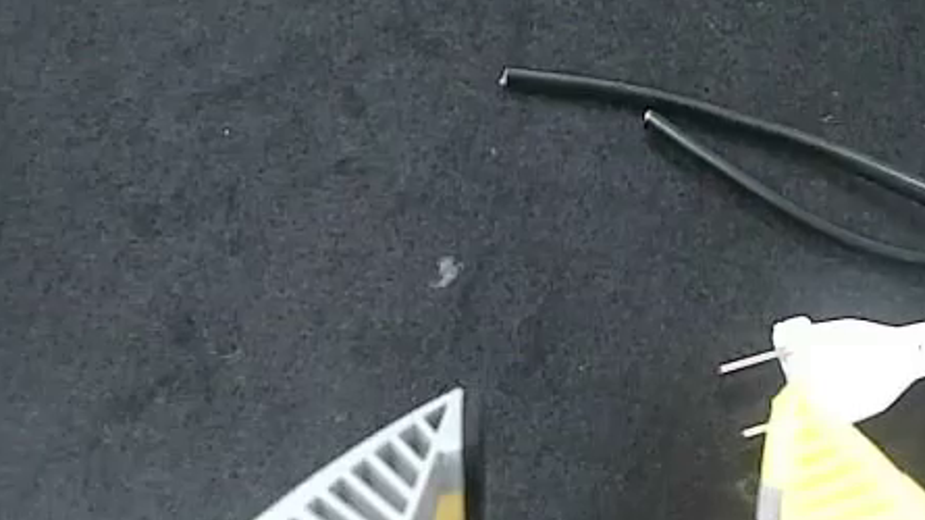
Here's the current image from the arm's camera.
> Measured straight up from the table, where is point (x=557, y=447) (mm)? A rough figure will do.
~0 mm.
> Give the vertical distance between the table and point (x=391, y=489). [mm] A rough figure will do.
~74 mm.
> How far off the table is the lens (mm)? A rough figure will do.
~185 mm.
